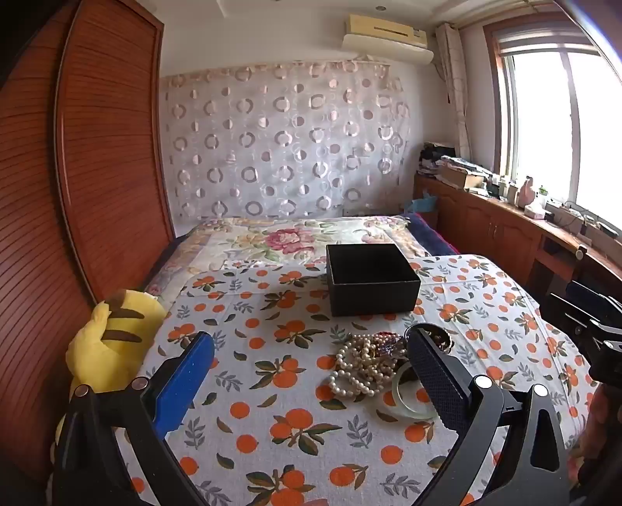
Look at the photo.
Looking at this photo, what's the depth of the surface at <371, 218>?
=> The depth is 148.9 cm.
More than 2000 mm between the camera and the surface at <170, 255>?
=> no
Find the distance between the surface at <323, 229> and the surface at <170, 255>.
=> Straight line: 85.2 cm.
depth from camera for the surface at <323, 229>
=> The camera is 136.3 cm from the surface at <323, 229>.
